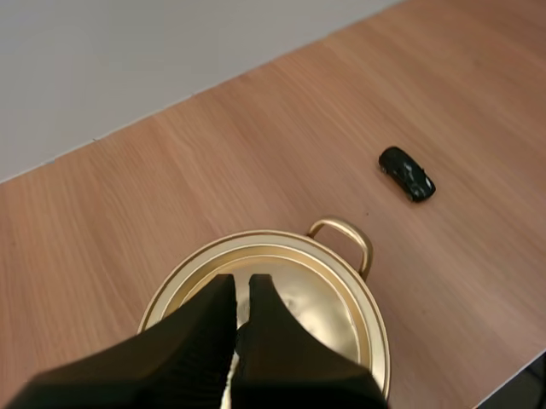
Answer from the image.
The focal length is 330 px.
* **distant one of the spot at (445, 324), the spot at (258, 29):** the spot at (258, 29)
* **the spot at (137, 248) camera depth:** 13 inches
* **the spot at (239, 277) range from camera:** 10 inches
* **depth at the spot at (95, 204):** 14 inches
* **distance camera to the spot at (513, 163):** 14 inches
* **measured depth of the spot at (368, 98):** 16 inches
